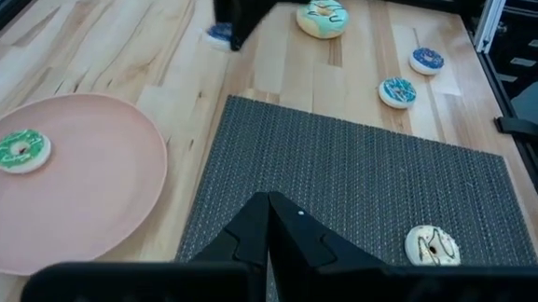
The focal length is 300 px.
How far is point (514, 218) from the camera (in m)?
0.333
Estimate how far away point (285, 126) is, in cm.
37.3
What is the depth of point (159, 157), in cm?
30.8
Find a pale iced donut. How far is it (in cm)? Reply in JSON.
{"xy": [431, 247], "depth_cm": 28.6}
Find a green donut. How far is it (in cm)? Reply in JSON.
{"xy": [19, 147], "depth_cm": 29.8}
